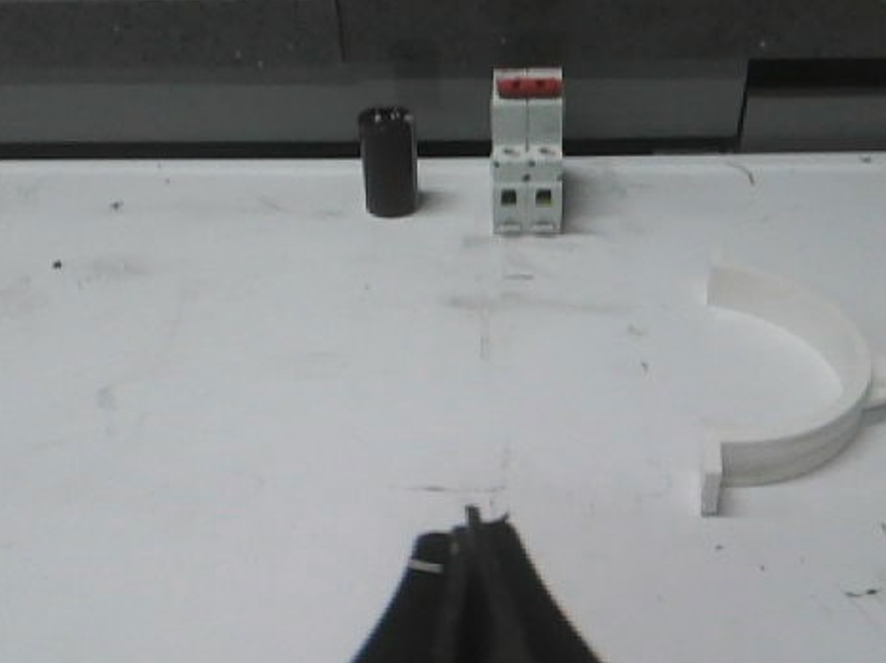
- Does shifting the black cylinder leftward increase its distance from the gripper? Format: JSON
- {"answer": true}
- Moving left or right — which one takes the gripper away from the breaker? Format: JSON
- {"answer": "left"}
